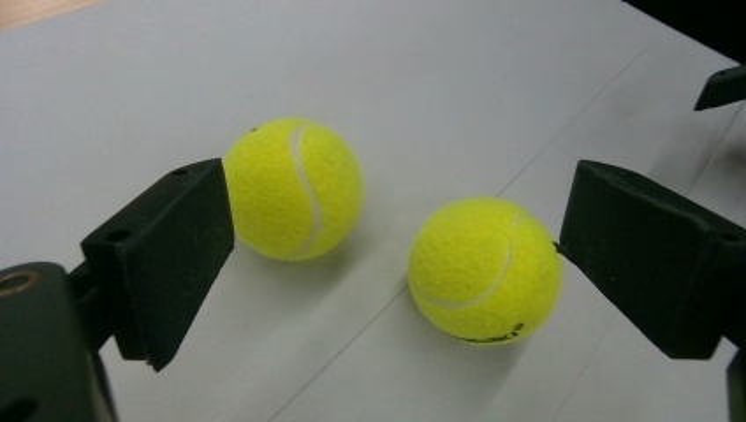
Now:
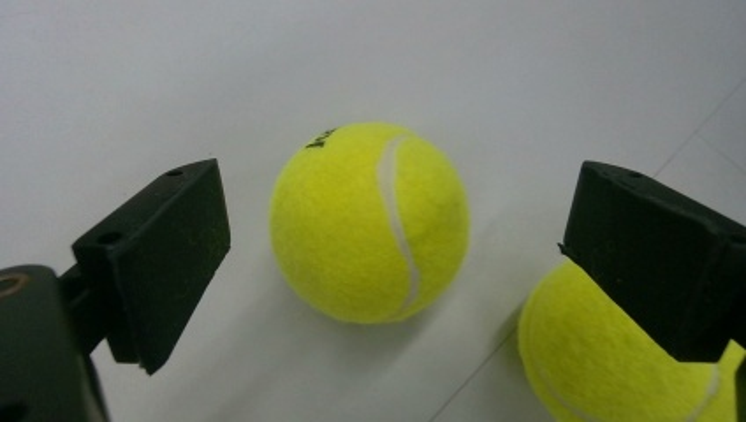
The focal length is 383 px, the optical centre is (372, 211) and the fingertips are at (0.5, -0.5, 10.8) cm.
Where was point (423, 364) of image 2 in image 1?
[341, 304]
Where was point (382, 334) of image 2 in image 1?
[308, 278]
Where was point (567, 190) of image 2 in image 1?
[454, 183]
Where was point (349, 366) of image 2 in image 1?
[282, 302]
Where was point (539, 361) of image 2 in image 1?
[414, 276]
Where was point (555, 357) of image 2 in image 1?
[421, 267]
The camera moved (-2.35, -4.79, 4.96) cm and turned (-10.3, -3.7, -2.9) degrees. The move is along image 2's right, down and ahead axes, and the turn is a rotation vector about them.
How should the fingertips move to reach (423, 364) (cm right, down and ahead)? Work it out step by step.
Match in image 1: (341, 304)
Lens distortion: small
With the camera's turn undone = (341, 304) rotated by (10.3, 3.7, 2.9) degrees = (364, 232)
Disparity in y = 232 - 364 = -132 px
Pixels from centre = 232 - 211 = 21 px
Depth = (focal length * move down - pixels from centre * move ahead) / disparity = (383 * (-4.79) - 21 * 4.96) / (-132) = (-1834.57 - 104.16) / (-132) = -1938.73 / (-132) = 14.7 cm
Right of the camera = (x - centre x) * depth / focal length = (423 - 372) * 14.7 / 383 = 2.0 cm
Down from the camera = (y - centre y) * depth / focal length = (364 - 211) * 14.7 / 383 = 5.9 cm
Offset = (right, down, depth) - fingertips = (2.0, 5.9, 14.7) - (0.5, -0.5, 10.8) = (1.5, 6.4, 3.9) cm
Between the fingers? no
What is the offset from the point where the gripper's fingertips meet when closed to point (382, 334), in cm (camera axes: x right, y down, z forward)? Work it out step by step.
Match in image 1: (308, 278)
Lens distortion: small
With the camera's turn undone = (308, 278) rotated by (10.3, 3.7, 2.9) degrees = (332, 206)
Disparity in y = 206 - 334 = -128 px
Pixels from centre = 206 - 211 = -5 px
Depth = (focal length * move down - pixels from centre * move ahead) / disparity = (383 * (-4.79) - (-5) * 4.96) / (-128) = (-1834.57 - (-24.8)) / (-128) = -1809.77 / (-128) = 14.1 cm
Right of the camera = (x - centre x) * depth / focal length = (382 - 372) * 14.1 / 383 = 0.4 cm
Down from the camera = (y - centre y) * depth / focal length = (334 - 211) * 14.1 / 383 = 4.5 cm
Offset = (right, down, depth) - fingertips = (0.4, 4.5, 14.1) - (0.5, -0.5, 10.8) = (-0.1, 5.0, 3.3) cm
Between the fingers? no
